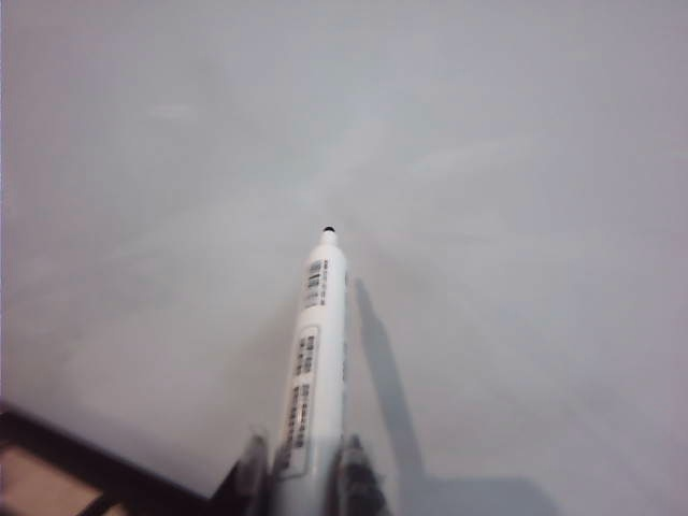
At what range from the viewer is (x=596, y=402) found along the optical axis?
0.724 ft

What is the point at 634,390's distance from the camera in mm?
213

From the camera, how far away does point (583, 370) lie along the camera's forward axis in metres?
0.219

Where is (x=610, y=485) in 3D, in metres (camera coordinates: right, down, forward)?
(0.125, 0.110, 0.236)

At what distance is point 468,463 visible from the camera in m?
0.270

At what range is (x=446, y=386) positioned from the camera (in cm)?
25.4

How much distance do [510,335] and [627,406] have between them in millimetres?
57

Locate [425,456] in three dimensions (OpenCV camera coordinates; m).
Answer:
(0.043, 0.114, 0.279)

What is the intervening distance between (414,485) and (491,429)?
0.067 m

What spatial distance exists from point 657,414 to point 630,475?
0.124 feet

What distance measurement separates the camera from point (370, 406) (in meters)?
0.280

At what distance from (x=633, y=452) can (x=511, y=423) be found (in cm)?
5.4

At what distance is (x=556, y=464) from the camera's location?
0.245 m

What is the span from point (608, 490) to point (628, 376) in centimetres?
6.6

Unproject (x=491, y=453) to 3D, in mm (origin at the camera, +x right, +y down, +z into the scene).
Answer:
(75, 104, 260)

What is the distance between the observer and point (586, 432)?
8.99 inches

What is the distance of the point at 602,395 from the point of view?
0.219 meters

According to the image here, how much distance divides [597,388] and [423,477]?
0.117 m
